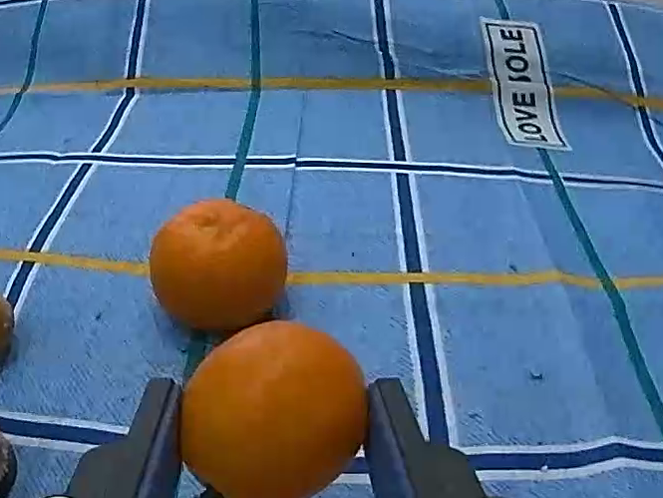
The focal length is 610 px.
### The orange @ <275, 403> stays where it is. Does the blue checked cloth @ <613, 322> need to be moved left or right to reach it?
left

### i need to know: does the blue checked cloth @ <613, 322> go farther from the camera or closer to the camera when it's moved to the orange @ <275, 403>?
closer

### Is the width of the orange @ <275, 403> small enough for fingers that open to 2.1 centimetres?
no

